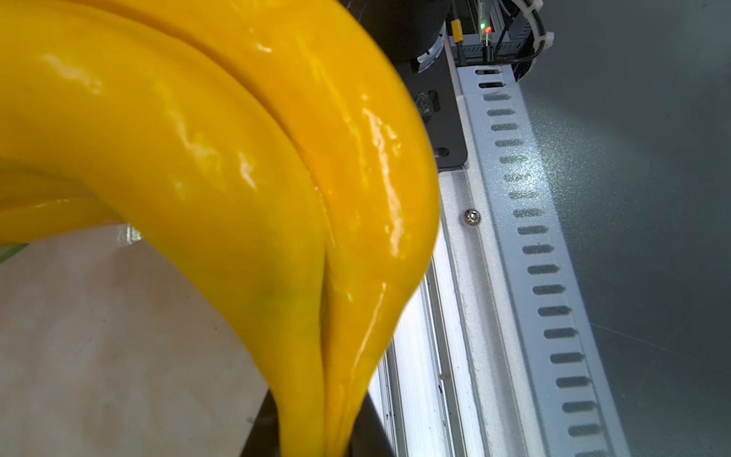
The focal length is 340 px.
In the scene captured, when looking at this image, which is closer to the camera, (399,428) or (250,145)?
(250,145)

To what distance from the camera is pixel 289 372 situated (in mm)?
68

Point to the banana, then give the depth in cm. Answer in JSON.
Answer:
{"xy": [152, 133], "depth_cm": 4.6}

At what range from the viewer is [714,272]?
0.765 feet

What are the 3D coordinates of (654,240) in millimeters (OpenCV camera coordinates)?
(171, 5, 234)

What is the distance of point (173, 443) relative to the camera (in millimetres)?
177

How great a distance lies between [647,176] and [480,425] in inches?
7.12

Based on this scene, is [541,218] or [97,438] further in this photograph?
[541,218]

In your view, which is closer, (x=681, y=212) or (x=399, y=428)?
(x=399, y=428)

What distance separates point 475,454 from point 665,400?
0.346 ft

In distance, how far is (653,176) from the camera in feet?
0.80

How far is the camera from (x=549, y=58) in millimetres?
258

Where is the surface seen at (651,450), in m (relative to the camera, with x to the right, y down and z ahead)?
(0.143, 0.104, 0.207)

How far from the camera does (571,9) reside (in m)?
0.27

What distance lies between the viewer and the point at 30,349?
177mm

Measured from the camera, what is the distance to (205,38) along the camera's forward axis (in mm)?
54

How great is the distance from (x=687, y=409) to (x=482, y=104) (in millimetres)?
191

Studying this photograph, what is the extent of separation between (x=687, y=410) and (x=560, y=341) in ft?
0.22
